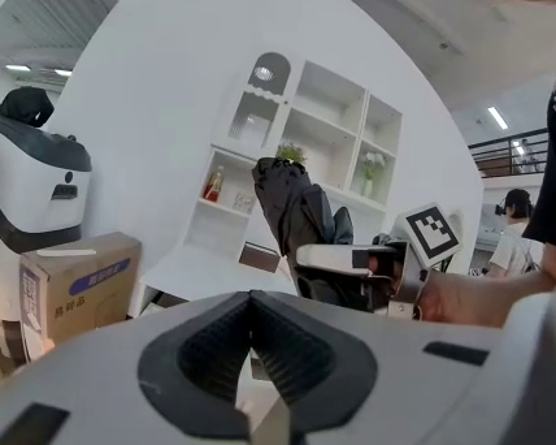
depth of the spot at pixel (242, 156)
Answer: 83.5 centimeters.
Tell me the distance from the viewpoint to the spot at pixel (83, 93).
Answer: 75.7 centimeters.
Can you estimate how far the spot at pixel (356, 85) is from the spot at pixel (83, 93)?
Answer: 182.4 centimeters.
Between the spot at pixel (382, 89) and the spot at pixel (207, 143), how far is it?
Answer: 141.7 centimeters.
